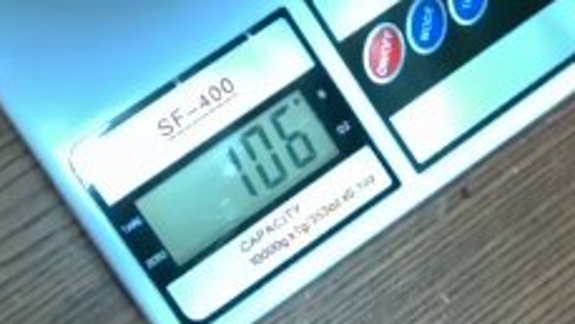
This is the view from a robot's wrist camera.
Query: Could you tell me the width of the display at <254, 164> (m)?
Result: around 0.021 metres
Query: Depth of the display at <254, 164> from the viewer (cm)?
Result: around 21.0 centimetres
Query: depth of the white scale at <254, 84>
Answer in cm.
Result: around 20.9 centimetres
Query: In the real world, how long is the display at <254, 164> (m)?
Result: around 0.051 metres
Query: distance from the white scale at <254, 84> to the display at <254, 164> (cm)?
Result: around 2.1 centimetres
